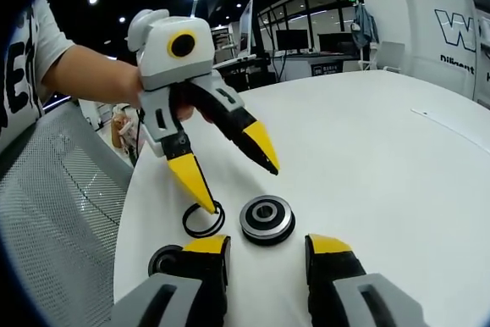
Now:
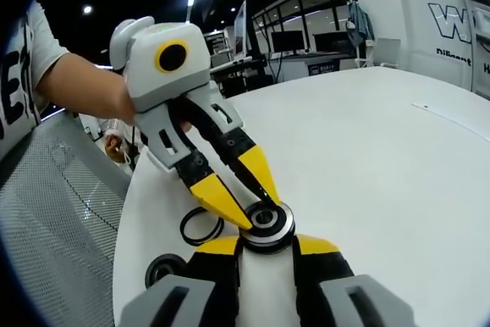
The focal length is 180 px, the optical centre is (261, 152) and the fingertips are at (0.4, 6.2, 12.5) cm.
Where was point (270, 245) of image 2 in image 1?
[269, 238]
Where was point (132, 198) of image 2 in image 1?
[135, 188]
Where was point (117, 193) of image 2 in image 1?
[117, 183]
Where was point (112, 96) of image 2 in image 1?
[121, 82]
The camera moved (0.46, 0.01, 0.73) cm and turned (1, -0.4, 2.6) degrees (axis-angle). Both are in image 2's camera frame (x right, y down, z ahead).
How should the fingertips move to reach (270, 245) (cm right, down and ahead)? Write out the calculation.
Same point in image 1: (269, 238)
Lens distortion: small
With the camera's turn undone = (269, 238) rotated by (-1, 0.4, -2.6) degrees = (274, 241)
Shift in x = 274 − 270 = 4 px, too small to triangulate
Depth by eye ≈ 11.1 cm
Right of the camera ≈ 0.6 cm
Down from the camera ≈ 6.4 cm
From the fingertips = (right, down, depth) − fingertips = (0.6, 6.4, 11.1) − (0.4, 6.2, 12.5) = (0.2, 0.2, -1.4) cm
Between the fingers? yes
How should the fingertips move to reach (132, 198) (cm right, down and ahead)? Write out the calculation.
Same point in image 1: (135, 188)
Lens distortion: too large to triangulate
Depth by eye ≈ 20.5 cm
Right of the camera ≈ -18.8 cm
Down from the camera ≈ 6.7 cm
From the fingertips = (right, down, depth) − fingertips = (-18.8, 6.7, 20.5) − (0.4, 6.2, 12.5) = (-19.2, 0.5, 8.0) cm
Between the fingers? no
